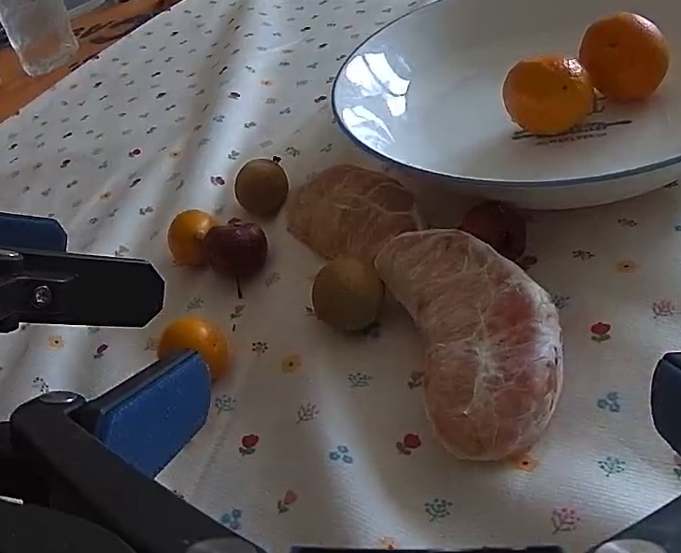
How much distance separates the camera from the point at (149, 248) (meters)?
Roughly 0.327 meters
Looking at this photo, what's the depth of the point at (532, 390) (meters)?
Roughly 0.191 meters
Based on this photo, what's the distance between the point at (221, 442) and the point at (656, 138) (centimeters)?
Roughly 21.9 centimeters
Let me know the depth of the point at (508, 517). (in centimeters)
Roughly 18.1 centimeters
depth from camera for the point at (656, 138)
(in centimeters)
Roughly 28.0 centimeters
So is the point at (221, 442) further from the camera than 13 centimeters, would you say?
Yes
